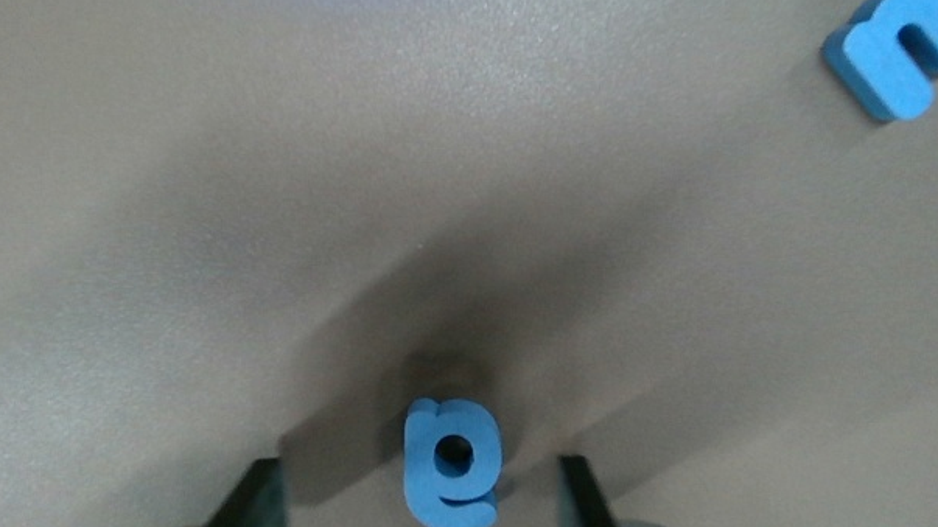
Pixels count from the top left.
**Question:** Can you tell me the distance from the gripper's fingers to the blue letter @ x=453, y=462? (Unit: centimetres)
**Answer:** Close to 2.7 cm.

